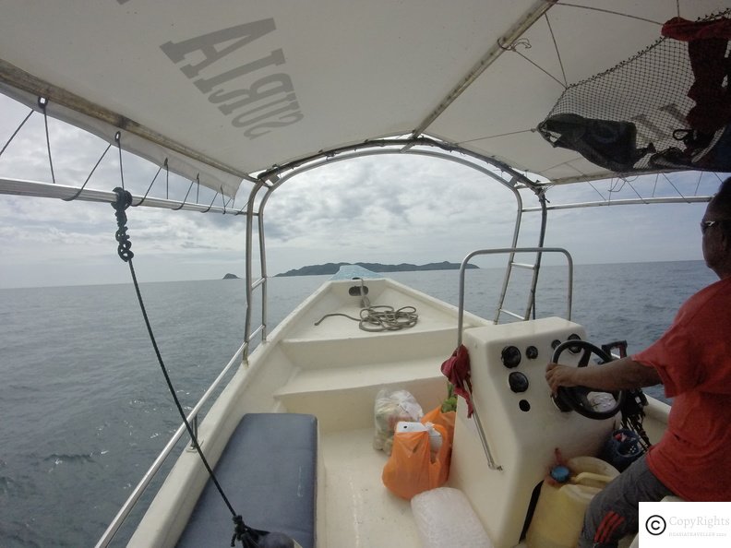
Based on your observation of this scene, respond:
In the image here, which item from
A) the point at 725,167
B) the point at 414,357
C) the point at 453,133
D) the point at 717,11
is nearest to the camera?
the point at 717,11

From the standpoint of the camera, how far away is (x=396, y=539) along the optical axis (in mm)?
1697

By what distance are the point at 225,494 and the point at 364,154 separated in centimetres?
253

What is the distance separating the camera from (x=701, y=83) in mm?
1106

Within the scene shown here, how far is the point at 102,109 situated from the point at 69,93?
127mm

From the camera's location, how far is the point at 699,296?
3.20ft

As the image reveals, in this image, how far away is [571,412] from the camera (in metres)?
1.51

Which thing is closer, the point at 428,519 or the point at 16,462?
the point at 428,519

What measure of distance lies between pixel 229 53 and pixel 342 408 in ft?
8.44

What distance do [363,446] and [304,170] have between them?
2.43m

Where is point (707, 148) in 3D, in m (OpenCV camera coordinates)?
(1.48, -0.54, 1.29)

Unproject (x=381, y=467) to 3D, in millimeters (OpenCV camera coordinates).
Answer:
(122, 1455, 2246)

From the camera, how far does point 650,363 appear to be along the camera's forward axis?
98cm

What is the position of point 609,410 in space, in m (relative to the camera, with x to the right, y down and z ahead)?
(1.11, 0.62, 1.36)

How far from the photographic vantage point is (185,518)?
1.26m

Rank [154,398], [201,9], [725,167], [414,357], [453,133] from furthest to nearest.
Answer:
[154,398] → [414,357] → [453,133] → [725,167] → [201,9]

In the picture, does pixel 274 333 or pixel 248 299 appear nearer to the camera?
pixel 248 299

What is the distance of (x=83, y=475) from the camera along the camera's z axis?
346cm

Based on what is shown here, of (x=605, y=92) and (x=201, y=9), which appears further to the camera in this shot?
(x=605, y=92)

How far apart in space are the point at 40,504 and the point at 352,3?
5.05 meters

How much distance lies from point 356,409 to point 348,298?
2.99 metres

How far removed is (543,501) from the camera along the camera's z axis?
4.62 ft

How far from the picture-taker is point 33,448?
13.7 ft
